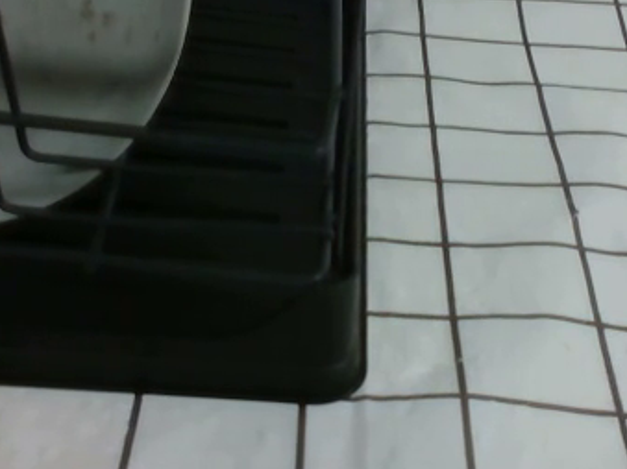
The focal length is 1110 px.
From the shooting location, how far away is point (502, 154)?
0.475 m

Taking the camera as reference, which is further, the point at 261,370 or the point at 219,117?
the point at 219,117

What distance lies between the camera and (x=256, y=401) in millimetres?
355

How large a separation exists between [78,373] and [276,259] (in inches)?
2.90

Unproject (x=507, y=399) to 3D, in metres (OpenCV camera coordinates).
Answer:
(0.064, 0.054, 0.363)

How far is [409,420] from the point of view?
0.353 metres

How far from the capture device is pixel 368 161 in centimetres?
46.2

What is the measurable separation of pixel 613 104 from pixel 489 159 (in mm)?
82

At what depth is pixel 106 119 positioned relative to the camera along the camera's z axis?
0.365 m

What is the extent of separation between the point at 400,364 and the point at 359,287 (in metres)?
0.030

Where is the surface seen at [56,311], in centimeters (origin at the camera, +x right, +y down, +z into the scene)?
(-8.0, 2.4, 34.9)

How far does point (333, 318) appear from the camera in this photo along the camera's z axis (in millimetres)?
349

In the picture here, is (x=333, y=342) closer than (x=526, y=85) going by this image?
Yes

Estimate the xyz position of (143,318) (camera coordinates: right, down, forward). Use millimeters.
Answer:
(-53, 26, 348)

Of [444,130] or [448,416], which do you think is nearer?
[448,416]

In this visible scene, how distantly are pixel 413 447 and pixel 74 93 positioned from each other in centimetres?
15.6

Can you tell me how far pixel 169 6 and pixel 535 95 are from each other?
227 millimetres

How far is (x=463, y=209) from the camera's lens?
44.1cm

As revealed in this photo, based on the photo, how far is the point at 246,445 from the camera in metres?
0.341

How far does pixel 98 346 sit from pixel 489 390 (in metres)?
0.127

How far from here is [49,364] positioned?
1.158 feet
